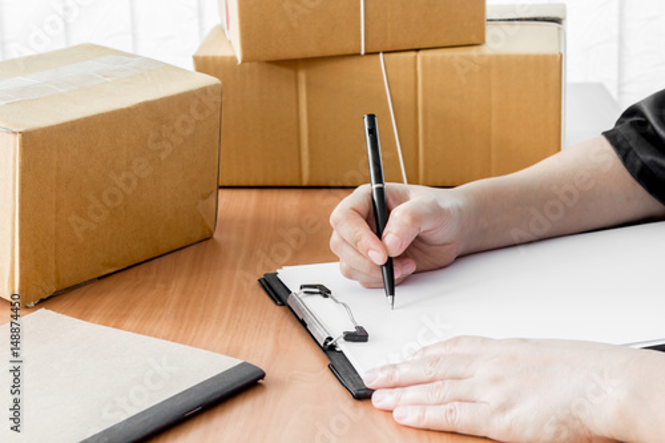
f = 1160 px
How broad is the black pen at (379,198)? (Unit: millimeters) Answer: It measures about 9 mm.
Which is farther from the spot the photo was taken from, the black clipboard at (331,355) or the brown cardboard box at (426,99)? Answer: The brown cardboard box sits farther back.
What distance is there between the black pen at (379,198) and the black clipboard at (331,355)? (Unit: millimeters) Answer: Straight line: 151 mm.
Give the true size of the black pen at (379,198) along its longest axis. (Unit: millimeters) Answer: Roughly 147 mm.
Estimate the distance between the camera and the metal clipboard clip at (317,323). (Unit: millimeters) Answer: The metal clipboard clip at (317,323) sits about 795 mm away.
